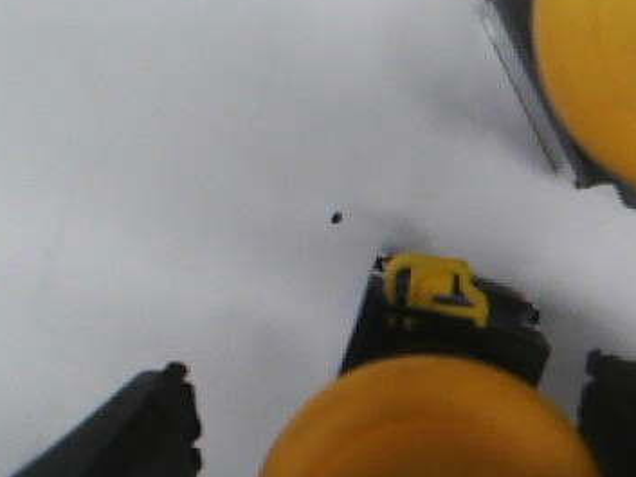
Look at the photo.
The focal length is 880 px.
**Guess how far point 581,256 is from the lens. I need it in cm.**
16.3

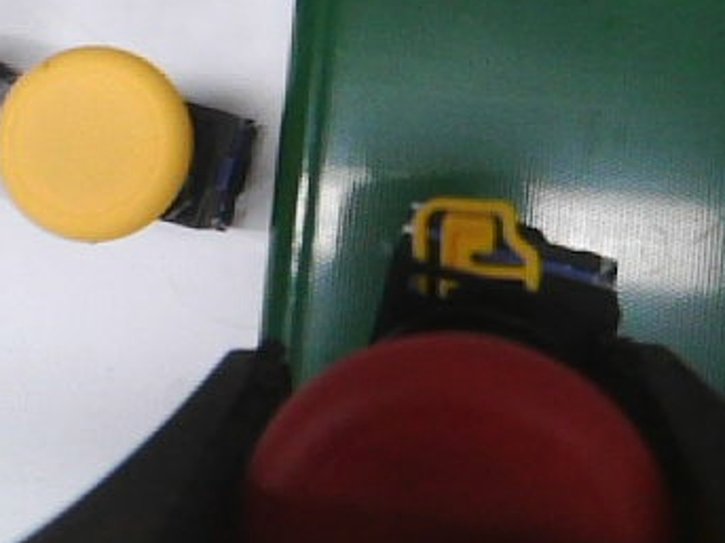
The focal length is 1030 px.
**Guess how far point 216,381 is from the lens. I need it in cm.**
11.5

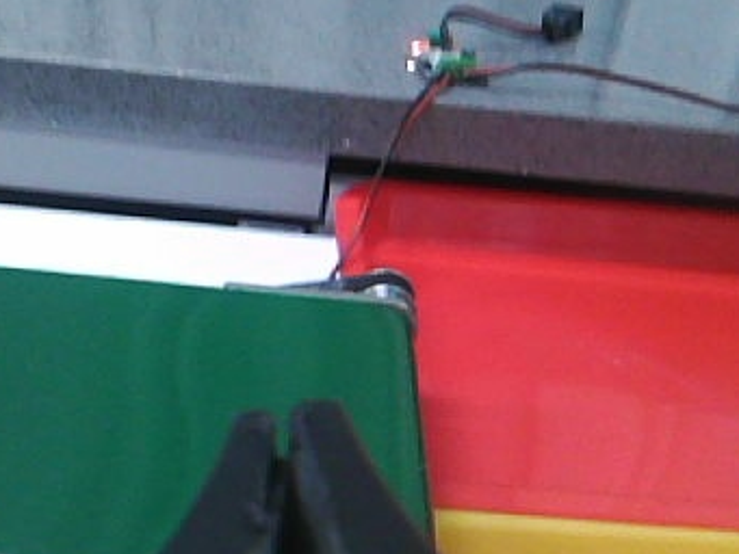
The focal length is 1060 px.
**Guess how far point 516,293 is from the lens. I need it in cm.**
59.0

